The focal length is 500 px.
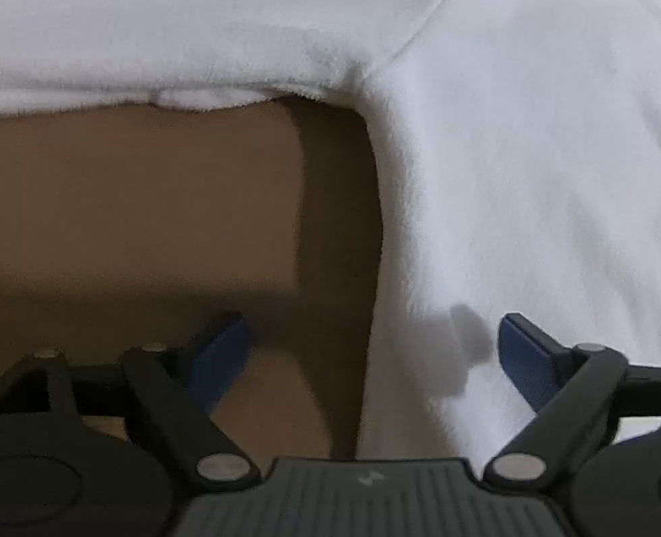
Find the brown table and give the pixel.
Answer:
(59, 207)

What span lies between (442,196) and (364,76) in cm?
5.3

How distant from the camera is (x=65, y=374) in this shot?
9.1 centimetres

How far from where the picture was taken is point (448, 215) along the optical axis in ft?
0.547

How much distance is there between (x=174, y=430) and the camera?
0.076m

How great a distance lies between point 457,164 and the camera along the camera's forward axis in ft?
0.577

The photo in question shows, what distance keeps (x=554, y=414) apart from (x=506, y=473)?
0.021 m

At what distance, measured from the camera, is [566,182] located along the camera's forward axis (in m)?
0.188

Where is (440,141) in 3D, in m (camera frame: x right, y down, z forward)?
(0.040, -0.047, 0.177)

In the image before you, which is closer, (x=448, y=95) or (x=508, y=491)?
(x=508, y=491)

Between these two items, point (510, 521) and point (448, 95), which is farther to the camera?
point (448, 95)

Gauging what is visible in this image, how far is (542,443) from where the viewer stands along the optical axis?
0.069 metres

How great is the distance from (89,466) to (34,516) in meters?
0.013

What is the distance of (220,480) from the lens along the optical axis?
0.209 feet

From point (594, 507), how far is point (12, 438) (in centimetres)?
8.6

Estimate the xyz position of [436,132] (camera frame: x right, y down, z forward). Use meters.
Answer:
(0.039, -0.050, 0.177)

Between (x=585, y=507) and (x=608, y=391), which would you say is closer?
(x=585, y=507)

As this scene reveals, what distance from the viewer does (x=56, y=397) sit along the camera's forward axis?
81mm
